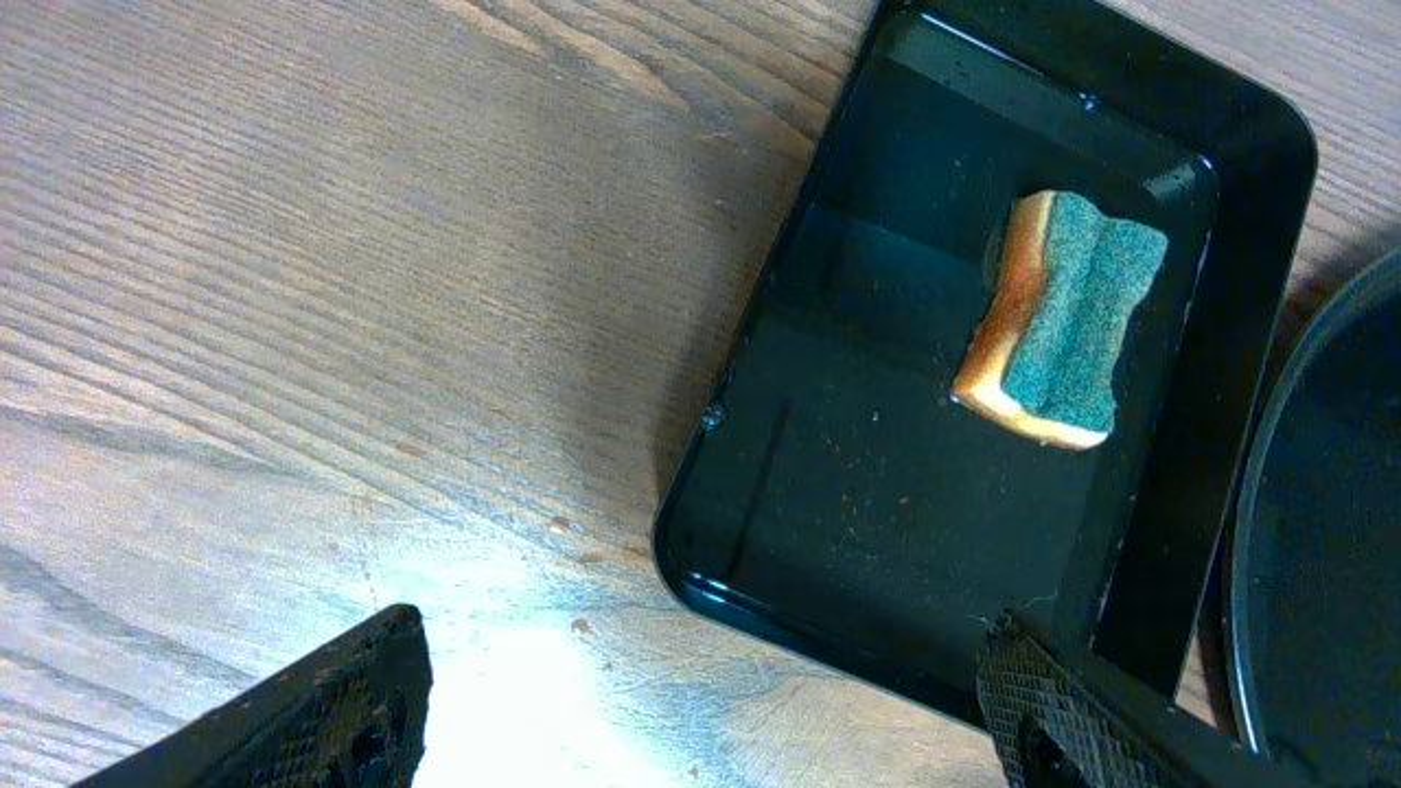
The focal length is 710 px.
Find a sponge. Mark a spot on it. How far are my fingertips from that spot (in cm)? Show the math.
Where the fingertips would meet: at (698, 647), depth: about 9.5 cm
Sponge: at (1071, 318), depth: about 26.4 cm
Ahead = object depth - fingertip depth = 26.4 - 9.5 = 16.9 cm
Right of the fingertips: about 13.7 cm
Down from the fingertips: about -6.3 cm
Total distance = sqrt(ahead^2 + right^2 + down^2) = sqrt(16.9^2 + 13.7^2 + (-6.3)^2) = 22.6 cm
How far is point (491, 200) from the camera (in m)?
0.267
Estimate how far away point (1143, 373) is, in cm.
29.6
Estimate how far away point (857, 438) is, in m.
0.274
